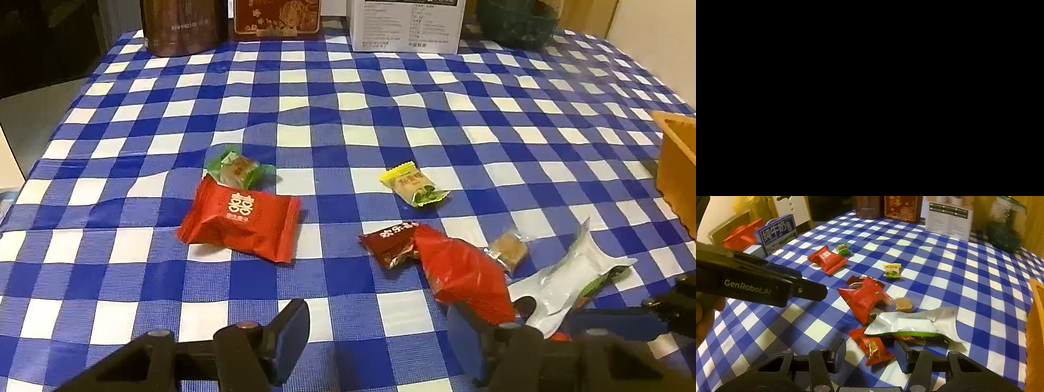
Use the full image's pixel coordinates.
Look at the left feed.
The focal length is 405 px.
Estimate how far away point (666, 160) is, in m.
0.302
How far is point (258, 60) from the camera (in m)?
0.419
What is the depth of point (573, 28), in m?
0.650
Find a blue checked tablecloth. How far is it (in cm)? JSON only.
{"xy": [337, 94], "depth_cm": 37.8}
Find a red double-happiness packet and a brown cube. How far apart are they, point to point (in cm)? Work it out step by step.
Red double-happiness packet: at (239, 220), depth ≈ 21.9 cm
Brown cube: at (508, 249), depth ≈ 24.8 cm
Gap across the image ≈ 16.2 cm
Depth gap = 24.8 - 21.9 = 2.9 cm
Straight-line distance = √(gap across the image² + depth gap²) = √(16.2² + 2.9²) = 16.5 cm
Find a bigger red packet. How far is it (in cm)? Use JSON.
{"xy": [464, 276], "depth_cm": 19.3}
